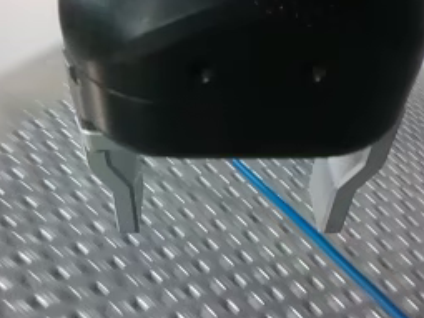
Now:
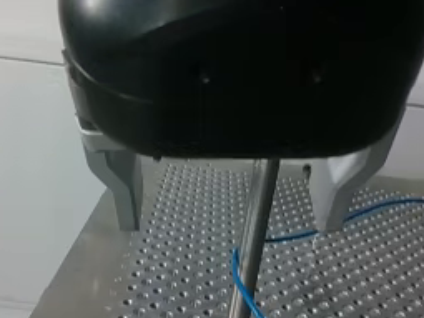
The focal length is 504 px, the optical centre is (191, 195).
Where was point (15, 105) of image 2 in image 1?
out of view
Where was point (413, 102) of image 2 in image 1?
out of view
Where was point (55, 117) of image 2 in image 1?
out of view
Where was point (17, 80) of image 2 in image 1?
out of view
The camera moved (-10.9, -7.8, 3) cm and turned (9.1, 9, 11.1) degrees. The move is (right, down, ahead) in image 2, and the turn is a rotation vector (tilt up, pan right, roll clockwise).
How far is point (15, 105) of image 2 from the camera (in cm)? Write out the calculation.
In image 1: out of view, so can't triangulate
Estimated depth: about 119.1 cm
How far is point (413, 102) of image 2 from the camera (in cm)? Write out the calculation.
In image 1: out of view, so can't triangulate
Estimated depth: about 114.2 cm
